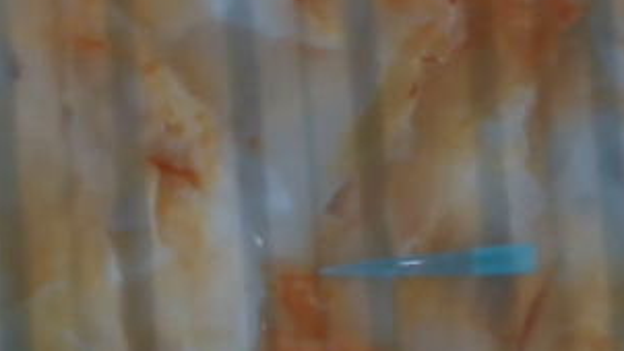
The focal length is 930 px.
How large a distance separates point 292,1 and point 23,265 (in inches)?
4.94

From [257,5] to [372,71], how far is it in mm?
45

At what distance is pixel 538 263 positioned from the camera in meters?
0.31

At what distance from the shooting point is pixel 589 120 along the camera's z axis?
31.4 cm

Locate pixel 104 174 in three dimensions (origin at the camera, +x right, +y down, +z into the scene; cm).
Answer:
(-6.9, 0.0, 31.3)

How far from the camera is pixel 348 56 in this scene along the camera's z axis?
0.31 meters

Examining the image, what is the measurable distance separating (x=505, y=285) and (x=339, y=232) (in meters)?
0.06

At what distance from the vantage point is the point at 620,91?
0.31m

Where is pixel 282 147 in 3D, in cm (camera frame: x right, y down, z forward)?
(-1.0, -0.9, 31.4)

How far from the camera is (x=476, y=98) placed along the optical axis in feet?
1.03

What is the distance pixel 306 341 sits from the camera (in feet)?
1.02

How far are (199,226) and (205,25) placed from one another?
6.7cm

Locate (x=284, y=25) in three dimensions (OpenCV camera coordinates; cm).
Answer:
(-0.9, -5.1, 31.4)

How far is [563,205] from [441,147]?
4.6 cm

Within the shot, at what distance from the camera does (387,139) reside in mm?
314

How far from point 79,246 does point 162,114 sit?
0.05 metres

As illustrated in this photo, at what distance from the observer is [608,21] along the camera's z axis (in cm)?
31.4

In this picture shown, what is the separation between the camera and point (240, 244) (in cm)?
31.3
